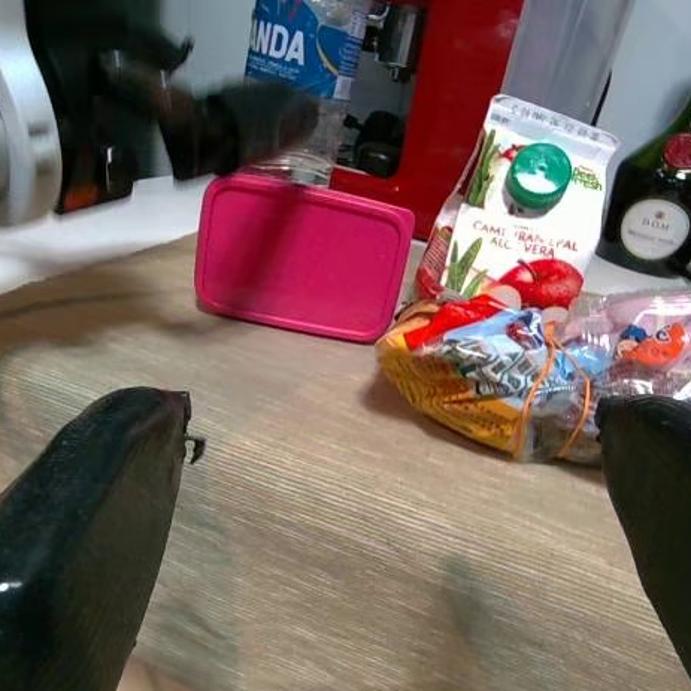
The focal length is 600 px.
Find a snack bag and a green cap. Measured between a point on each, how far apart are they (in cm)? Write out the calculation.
Snack bag: pixel (515, 238), depth ~ 28.4 cm
Green cap: pixel (541, 172), depth ~ 27.7 cm
Difference in the image plane ~ 3.1 cm
Depth difference = 28.4 - 27.7 = 0.7 cm
Straight-line distance = sqrt(difference in the image plane**2 + depth difference**2) = sqrt(3.1**2 + 0.7**2) = 3.2 cm
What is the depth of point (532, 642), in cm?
17.6
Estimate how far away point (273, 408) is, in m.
0.216
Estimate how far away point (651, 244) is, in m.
0.538
